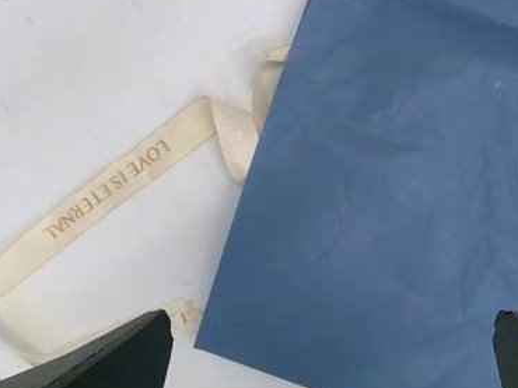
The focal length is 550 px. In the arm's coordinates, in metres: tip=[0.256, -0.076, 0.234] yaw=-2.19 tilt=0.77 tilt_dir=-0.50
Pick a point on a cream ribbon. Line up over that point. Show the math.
Cream ribbon: at (207, 118)
Spot straight below the gripper: (367, 261)
Error right in the image ≈ -0.106 m
Error up in the image ≈ 0.094 m
Image right, in the arm's axes = (cos(yaw), sin(yaw)) = (cos(-2.19), sin(-2.19)) = (-0.580, -0.814)
Image up, in the arm's axes = (-sin(yaw), cos(yaw)) = (0.814, -0.580)
Move = error right * image right + error up * image up = -0.106 * (-0.580, -0.814) + 0.094 * (0.814, -0.580) = (0.138, 0.032) m
Target = tip + move = (0.256, -0.076) + (0.138, 0.032) = (0.394, -0.044) m
Distance to move = sqrt(0.138^2 + 0.032^2) = 0.142 m
Lined up to begin with (within 0.02 m)? 0.142 >= 0.02, so no
